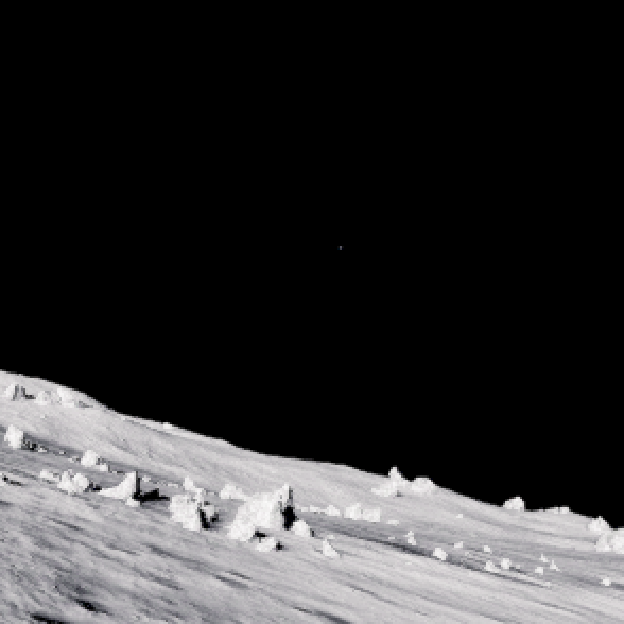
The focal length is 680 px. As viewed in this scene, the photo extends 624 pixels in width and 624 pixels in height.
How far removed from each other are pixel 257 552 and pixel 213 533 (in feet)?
5.87

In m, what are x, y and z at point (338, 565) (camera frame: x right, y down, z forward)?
(0.62, 6.36, 16.38)

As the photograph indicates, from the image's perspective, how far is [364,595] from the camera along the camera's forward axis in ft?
44.4

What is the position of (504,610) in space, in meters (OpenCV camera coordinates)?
(4.26, 6.91, 15.67)

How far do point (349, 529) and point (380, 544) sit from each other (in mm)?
2694

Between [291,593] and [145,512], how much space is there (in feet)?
23.5

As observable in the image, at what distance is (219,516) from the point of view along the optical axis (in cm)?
2052

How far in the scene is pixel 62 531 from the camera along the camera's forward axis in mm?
12382

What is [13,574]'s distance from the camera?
8.45 metres

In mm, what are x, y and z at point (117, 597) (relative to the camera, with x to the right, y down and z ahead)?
(-2704, 4063, 8730)

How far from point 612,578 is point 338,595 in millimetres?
16191

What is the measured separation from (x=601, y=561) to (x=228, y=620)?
24.1 meters

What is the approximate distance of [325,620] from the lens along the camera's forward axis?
1067cm

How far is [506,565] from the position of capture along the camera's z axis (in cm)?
2234

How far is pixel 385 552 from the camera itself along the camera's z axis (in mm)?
20272

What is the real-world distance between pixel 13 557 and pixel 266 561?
6693mm

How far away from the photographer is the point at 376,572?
16785mm

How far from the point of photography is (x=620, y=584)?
2407cm
